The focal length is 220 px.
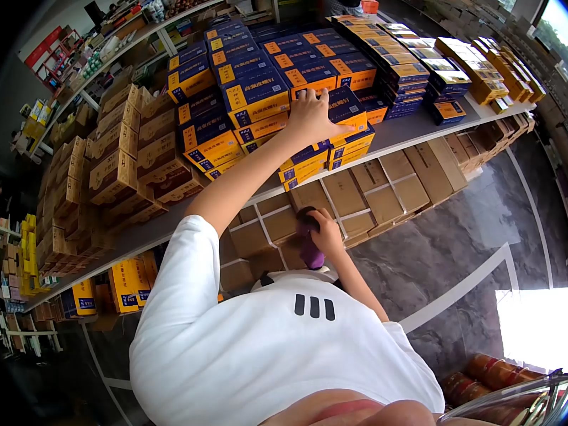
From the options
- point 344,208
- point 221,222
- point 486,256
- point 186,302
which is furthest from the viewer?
point 486,256

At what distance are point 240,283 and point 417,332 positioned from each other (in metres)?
1.511

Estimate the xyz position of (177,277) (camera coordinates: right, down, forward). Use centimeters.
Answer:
(-13.8, 8.2, 24.8)

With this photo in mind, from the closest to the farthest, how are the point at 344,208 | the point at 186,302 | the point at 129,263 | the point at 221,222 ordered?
the point at 186,302
the point at 221,222
the point at 344,208
the point at 129,263

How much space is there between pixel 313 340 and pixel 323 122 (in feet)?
1.127

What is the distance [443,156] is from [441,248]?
105.4 cm

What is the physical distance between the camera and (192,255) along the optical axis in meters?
0.277

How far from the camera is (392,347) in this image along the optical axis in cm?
23.6

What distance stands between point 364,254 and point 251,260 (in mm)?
996

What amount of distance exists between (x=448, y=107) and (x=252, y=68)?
67.3 centimetres

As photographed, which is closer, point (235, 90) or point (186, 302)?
point (186, 302)

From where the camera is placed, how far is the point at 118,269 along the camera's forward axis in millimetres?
1021

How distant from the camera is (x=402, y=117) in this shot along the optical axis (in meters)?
0.608

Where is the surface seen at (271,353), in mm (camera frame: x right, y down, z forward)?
(-16, 153, 202)

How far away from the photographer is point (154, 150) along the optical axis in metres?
0.488

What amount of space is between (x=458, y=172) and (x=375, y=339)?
1013 millimetres

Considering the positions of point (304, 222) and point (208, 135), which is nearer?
point (208, 135)

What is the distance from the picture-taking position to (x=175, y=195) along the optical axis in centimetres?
57.2

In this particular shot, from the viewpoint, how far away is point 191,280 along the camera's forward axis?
0.836 feet

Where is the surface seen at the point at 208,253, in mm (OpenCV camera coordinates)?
(-114, 61, 308)

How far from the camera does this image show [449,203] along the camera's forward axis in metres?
1.587

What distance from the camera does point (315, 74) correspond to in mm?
485
